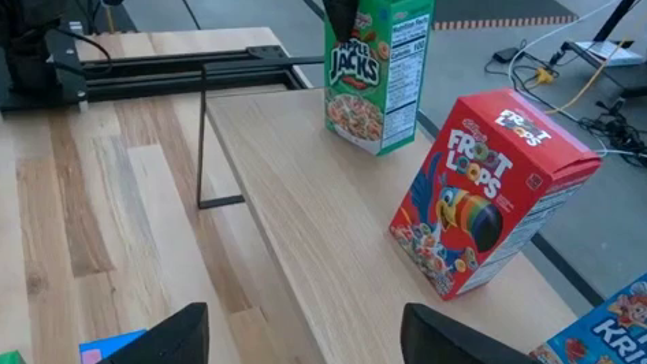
Q: To move the red box at (505, 167) toward the frame edge it is already nearest, should the wrist yaw right or left?
A: left
Q: Would swinging the camera left bring the red box at (505, 167) closer to the middle of the image?
A: no
Q: Say someone nudges the blue cereal box at (627, 348) straight away from the middle of the picture. Would it slide right or left?
A: right
Q: To drag the blue cereal box at (627, 348) toward the centre of the photo, which way should it be pulled, left or right?
A: left
